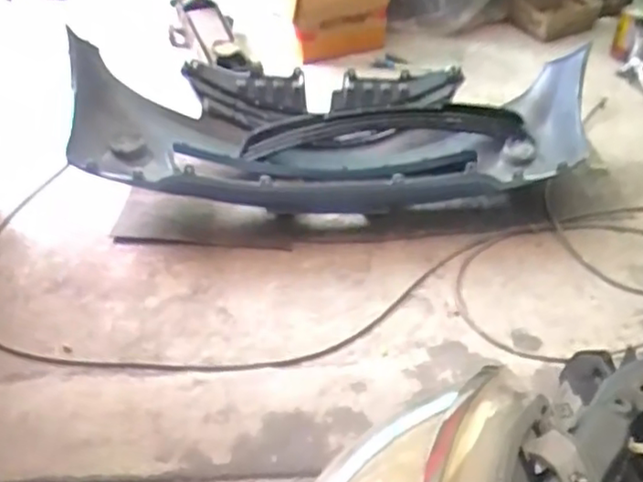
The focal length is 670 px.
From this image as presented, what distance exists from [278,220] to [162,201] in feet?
1.090

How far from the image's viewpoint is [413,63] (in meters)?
2.719

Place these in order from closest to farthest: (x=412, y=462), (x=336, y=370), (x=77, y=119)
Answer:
(x=412, y=462)
(x=336, y=370)
(x=77, y=119)

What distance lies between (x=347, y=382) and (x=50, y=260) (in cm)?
88.9

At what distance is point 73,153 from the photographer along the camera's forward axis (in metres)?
1.813

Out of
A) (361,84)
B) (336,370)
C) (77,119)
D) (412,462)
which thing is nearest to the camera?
(412,462)

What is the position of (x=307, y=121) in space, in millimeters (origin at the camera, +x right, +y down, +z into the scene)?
(-44, -370, 2068)

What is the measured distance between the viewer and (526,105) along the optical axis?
201.4 centimetres

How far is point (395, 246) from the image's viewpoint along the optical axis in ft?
6.193

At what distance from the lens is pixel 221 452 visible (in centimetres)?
152.5

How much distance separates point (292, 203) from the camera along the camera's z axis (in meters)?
1.972

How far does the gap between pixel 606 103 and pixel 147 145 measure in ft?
4.895

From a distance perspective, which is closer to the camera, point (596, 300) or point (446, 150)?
point (596, 300)

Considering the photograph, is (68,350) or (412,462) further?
(68,350)

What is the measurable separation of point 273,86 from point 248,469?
1.075 metres

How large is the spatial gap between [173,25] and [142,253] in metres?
1.086

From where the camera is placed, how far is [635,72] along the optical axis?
2345 millimetres

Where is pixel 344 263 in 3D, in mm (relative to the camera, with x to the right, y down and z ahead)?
(66, 63, 1865)

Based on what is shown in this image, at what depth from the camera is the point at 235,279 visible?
6.151ft

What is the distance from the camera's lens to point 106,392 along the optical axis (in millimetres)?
1604

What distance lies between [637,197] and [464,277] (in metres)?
0.596

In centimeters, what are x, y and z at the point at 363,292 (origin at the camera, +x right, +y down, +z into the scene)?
(11.4, 14.1, 181.9)

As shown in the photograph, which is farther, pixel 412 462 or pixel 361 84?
pixel 361 84
